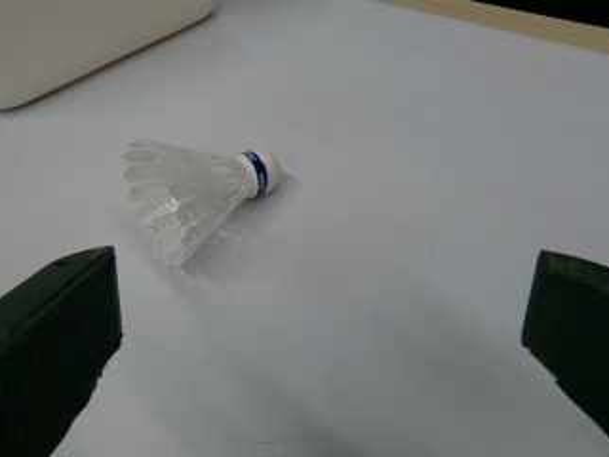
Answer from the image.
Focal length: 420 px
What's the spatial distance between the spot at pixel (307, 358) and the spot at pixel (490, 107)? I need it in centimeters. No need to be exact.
Around 21 cm.
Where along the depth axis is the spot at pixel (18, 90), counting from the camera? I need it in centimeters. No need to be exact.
That's 30 cm.
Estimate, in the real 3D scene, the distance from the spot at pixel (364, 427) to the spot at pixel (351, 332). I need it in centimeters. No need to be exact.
Straight line: 4 cm.
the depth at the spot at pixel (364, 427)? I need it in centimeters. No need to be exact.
Somewhere near 15 cm.
